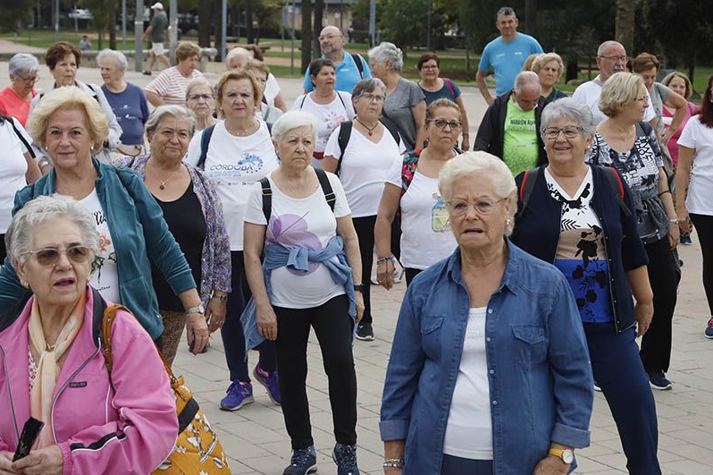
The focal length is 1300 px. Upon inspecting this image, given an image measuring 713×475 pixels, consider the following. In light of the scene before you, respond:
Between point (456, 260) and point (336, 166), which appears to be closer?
point (456, 260)

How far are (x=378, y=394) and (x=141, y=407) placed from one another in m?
4.71

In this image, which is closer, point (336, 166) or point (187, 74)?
point (336, 166)

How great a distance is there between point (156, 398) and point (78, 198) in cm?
165

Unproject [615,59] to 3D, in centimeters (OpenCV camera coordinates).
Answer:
(238, -164, 1201)

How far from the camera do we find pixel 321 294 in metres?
6.49

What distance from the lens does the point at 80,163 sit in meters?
5.05

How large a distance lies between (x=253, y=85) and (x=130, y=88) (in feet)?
10.1

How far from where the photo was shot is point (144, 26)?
169 feet

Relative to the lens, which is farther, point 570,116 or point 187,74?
point 187,74

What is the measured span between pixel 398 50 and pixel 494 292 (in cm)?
791

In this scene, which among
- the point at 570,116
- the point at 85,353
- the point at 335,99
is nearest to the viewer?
the point at 85,353

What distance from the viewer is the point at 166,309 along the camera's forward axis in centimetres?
615

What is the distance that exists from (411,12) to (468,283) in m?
71.6

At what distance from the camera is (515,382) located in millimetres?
3897

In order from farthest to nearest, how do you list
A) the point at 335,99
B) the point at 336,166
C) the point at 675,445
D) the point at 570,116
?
1. the point at 335,99
2. the point at 336,166
3. the point at 675,445
4. the point at 570,116

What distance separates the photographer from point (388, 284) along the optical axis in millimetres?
7827

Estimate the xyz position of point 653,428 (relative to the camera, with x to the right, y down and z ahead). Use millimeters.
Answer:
(1311, 843, 5818)

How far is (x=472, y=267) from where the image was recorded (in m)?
4.10

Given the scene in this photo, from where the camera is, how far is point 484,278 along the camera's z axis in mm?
4073

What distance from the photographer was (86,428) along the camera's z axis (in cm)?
352

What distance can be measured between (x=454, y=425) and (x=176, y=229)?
296 cm

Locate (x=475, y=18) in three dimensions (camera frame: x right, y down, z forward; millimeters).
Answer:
(4911, -9016, 53409)
